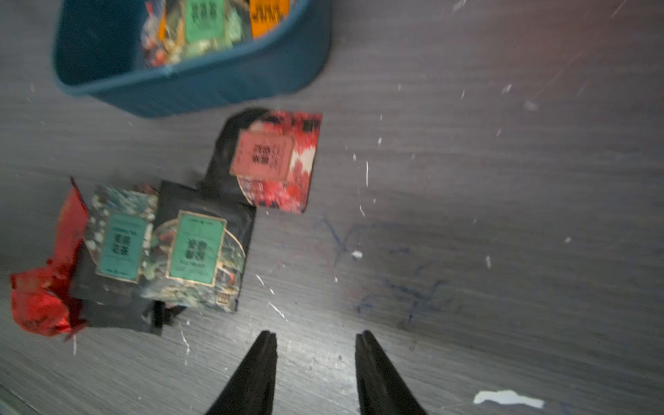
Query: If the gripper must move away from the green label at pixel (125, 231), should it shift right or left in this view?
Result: Right
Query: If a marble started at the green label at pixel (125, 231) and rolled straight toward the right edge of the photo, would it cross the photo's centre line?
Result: Yes
